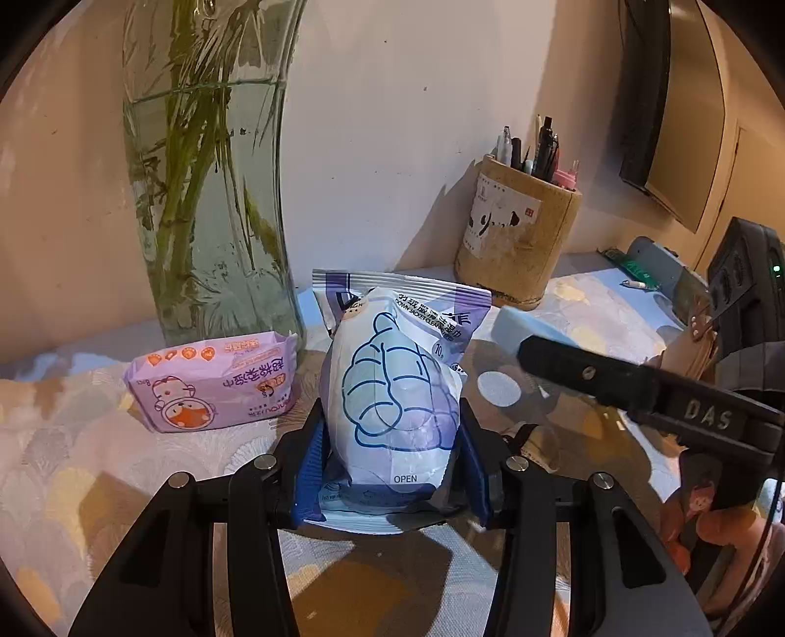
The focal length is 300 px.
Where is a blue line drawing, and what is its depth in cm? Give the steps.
Position in the image: (391, 379)
Edge pixels: (342, 385), (445, 378)
Size in pixels = sqrt((445 - 342)**2 + (385 - 378)**2) = 103 px
True size ~ 3.9 cm
Distance from the camera = focal length * true size / size in pixels = 300 * 3.9 / 103 = 11.4 cm
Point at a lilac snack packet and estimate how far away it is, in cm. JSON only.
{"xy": [214, 383], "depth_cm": 11.4}
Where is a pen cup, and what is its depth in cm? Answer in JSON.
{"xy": [521, 217], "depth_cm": 21.0}
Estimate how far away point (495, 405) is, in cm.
17.2
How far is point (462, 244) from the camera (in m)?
0.28
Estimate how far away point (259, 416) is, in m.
0.14
